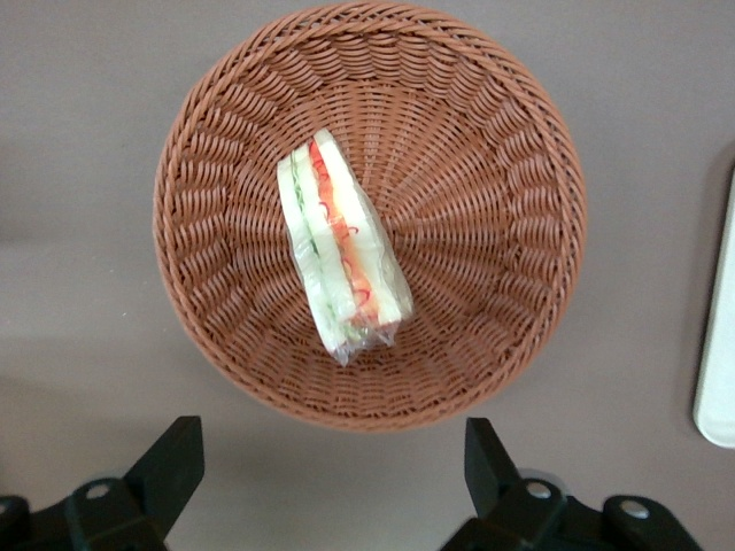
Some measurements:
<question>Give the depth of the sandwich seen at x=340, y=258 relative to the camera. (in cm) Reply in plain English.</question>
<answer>The range from the camera to the sandwich seen at x=340, y=258 is 25.9 centimetres.</answer>
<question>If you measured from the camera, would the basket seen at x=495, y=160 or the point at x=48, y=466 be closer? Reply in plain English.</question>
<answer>In this photo, of the basket seen at x=495, y=160 and the point at x=48, y=466, the one closer to the camera is the basket seen at x=495, y=160.</answer>
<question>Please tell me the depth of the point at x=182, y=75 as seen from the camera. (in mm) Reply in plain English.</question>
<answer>The estimated depth of the point at x=182, y=75 from the camera is 328 millimetres.</answer>
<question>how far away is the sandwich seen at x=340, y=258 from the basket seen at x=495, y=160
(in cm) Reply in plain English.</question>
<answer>The segment joining the basket seen at x=495, y=160 and the sandwich seen at x=340, y=258 has a length of 14.9 centimetres.</answer>
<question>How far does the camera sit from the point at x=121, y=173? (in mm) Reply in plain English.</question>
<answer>The z-distance from the camera to the point at x=121, y=173 is 348 millimetres.</answer>
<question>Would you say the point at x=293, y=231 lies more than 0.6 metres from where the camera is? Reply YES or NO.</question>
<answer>NO</answer>
